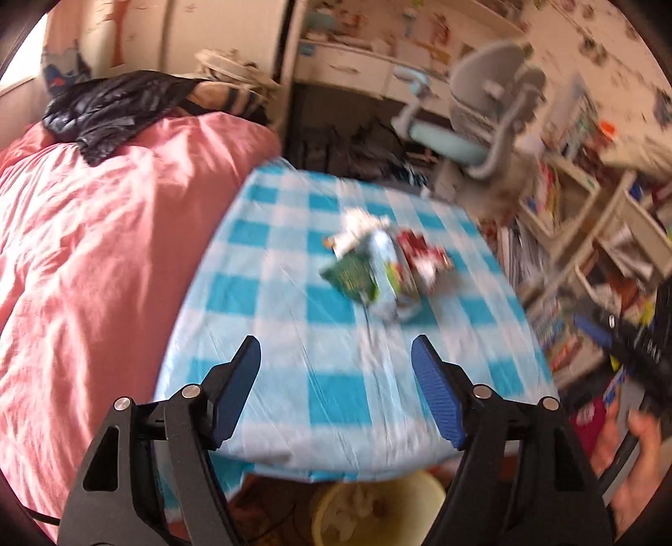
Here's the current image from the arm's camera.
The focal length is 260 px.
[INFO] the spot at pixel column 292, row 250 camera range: 34.7 cm
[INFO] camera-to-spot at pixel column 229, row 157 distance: 45.7 cm
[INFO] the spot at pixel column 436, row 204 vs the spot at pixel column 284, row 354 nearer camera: The spot at pixel column 284, row 354
